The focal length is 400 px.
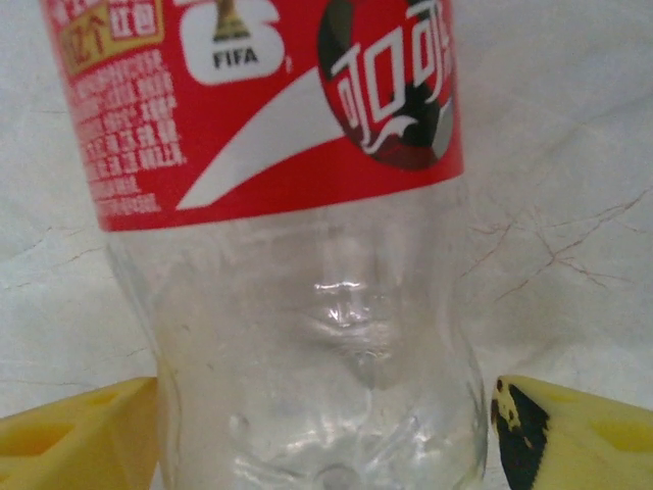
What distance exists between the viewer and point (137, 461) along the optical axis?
3.15 inches

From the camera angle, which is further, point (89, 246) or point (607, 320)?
point (89, 246)

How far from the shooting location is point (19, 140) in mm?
115

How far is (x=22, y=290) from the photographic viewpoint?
0.422 feet

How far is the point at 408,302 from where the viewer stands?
91mm

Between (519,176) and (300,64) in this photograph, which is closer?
(300,64)

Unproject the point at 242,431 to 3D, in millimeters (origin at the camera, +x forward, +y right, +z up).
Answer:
(79, -16, -37)

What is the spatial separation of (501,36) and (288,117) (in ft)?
0.179

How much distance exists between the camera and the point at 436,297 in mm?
97

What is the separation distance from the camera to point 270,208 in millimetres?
71

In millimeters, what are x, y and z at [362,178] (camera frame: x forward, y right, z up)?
(73, 7, 12)

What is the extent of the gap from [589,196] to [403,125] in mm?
51

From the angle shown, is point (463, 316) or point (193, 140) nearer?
point (193, 140)

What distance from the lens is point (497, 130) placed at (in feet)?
0.299

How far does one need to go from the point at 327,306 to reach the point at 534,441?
0.047 meters

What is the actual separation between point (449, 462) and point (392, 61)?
8.3 centimetres

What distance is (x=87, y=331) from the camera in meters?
0.128
